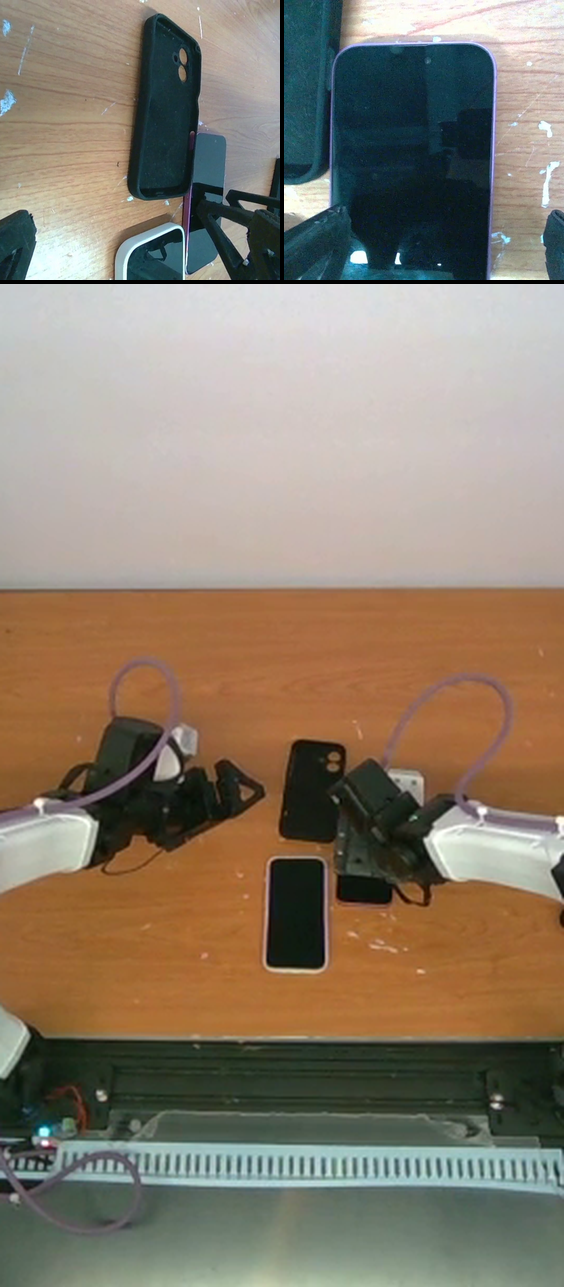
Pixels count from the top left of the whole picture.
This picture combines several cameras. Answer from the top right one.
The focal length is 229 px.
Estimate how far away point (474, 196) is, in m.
0.096
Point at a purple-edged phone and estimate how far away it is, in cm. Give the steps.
Location: (413, 157)
Opposite edges: (409, 267), (415, 43)
Apparent size = sqrt((415 - 409)^2 + (267 - 43)^2) = 224 px
Real size ≈ 9.8 cm
Distance = focal length * real size / apparent size = 229 * 9.8 / 224 = 10.0 cm
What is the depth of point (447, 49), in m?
0.098
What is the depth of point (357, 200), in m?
0.102
